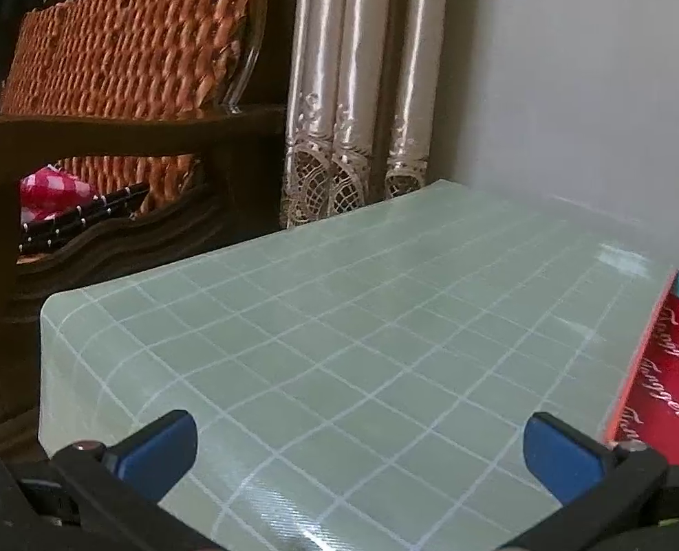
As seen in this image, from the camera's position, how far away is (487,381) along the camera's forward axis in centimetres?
28.2

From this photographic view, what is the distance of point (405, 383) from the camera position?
276 millimetres

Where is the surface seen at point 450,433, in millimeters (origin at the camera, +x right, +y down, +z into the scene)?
(54, 77, 240)

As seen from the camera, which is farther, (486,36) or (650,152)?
(486,36)

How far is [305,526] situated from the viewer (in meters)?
0.185

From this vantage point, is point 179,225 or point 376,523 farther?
point 179,225

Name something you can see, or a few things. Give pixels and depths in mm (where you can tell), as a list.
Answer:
- green gridded table [376, 324]: 331 mm
- wooden bench [100, 158]

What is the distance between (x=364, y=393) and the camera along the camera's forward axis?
10.44 inches

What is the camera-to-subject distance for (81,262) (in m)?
0.627

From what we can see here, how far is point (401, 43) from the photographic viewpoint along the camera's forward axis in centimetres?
62.4

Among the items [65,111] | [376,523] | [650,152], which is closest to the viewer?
[376,523]

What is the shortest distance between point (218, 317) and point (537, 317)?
0.224 meters

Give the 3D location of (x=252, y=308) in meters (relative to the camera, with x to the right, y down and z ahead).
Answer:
(-0.057, 0.022, 0.335)

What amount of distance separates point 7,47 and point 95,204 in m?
1.488

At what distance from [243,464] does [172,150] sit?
1.679 feet

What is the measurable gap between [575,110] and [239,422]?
0.564 metres

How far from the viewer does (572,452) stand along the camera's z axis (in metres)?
0.106

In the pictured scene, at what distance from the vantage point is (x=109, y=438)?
258 millimetres
